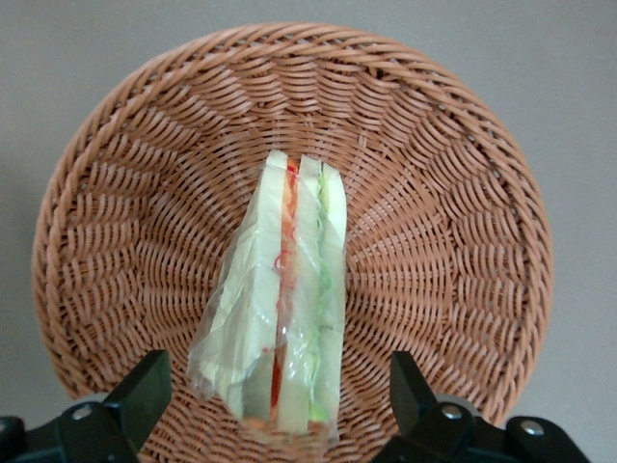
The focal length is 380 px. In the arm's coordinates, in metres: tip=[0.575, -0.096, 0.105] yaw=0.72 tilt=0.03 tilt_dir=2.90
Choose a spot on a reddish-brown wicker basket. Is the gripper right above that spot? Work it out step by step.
Reddish-brown wicker basket: pixel (453, 193)
Spot straight below the gripper: (283, 356)
Error right in the picture ≈ 0.100 m
Error up in the picture ≈ 0.068 m
Picture right, in the arm's axes = (cos(yaw), sin(yaw)) = (cos(0.72), sin(0.72)) = (0.752, 0.659)
Picture up, in the arm's axes = (-sin(yaw), cos(yaw)) = (-0.659, 0.752)
Move = error right × picture right + error up × picture up = 0.100 × (0.752, 0.659) + 0.068 × (-0.659, 0.752) = (0.030, 0.117) m
Target = tip + move = (0.575, -0.096) + (0.030, 0.117) = (0.605, 0.021) m
Distance to move = √(0.030² + 0.117²) = 0.121 m
Lined up (within 0.02 m)? 0.121 ≥ 0.02, so no
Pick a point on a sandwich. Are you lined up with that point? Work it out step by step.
Sandwich: pixel (284, 299)
Spot straight below the gripper: (283, 356)
Error right in the picture ≈ 0.000 m
Error up in the picture ≈ 0.025 m
Picture right, in the arm's axes = (cos(yaw), sin(yaw)) = (cos(0.72), sin(0.72)) = (0.752, 0.659)
Picture up, in the arm's axes = (-sin(yaw), cos(yaw)) = (-0.659, 0.752)
Move = error right × picture right + error up × picture up = 0.000 × (0.752, 0.659) + 0.025 × (-0.659, 0.752) = (-0.016, 0.019) m
Target = tip + move = (0.575, -0.096) + (-0.016, 0.019) = (0.559, -0.077) m
Distance to move = √((-0.016)² + 0.019²) = 0.025 m
Lined up (within 0.02 m)? 0.025 ≥ 0.02, so no
